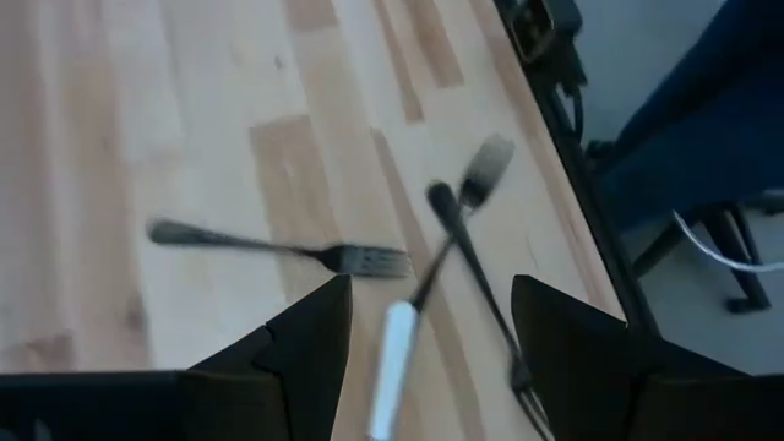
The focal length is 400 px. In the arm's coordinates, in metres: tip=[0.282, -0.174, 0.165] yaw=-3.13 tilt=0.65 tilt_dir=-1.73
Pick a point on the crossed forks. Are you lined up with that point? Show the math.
Crossed forks: pixel (461, 233)
Going straight down, the gripper lands at: (381, 324)
Offset right in the picture ~ 0.058 m
Offset up in the picture ~ 0.064 m
Picture right, in the arm's axes = (cos(yaw), sin(yaw)) = (cos(-3.13), sin(-3.13)) = (-1.000, -0.012)
Picture up, in the arm's axes = (-sin(yaw), cos(yaw)) = (0.012, -1.000)
Move = offset right * picture right + offset up * picture up = 0.058 * (-1.000, -0.012) + 0.064 * (0.012, -1.000) = (-0.057, -0.065) m
Goal = tip + move = (0.282, -0.174) + (-0.057, -0.065) = (0.225, -0.239) m
Distance to move = sqrt((-0.057)**2 + (-0.065)**2) = 0.086 m
Lined up (within 0.02 m)? 0.086 >= 0.02, so no
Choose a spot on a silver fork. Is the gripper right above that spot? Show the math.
Silver fork: pixel (276, 245)
Going straight down, the gripper lands at: (381, 324)
Offset right in the picture ~ -0.074 m
Offset up in the picture ~ 0.053 m
Picture right, in the arm's axes = (cos(yaw), sin(yaw)) = (cos(-3.13), sin(-3.13)) = (-1.000, -0.012)
Picture up, in the arm's axes = (-sin(yaw), cos(yaw)) = (0.012, -1.000)
Move = offset right * picture right + offset up * picture up = -0.074 * (-1.000, -0.012) + 0.053 * (0.012, -1.000) = (0.075, -0.052) m
Goal = tip + move = (0.282, -0.174) + (0.075, -0.052) = (0.357, -0.226) m
Distance to move = sqrt(0.075**2 + (-0.052)**2) = 0.091 m
Lined up (within 0.02 m)? 0.091 >= 0.02, so no
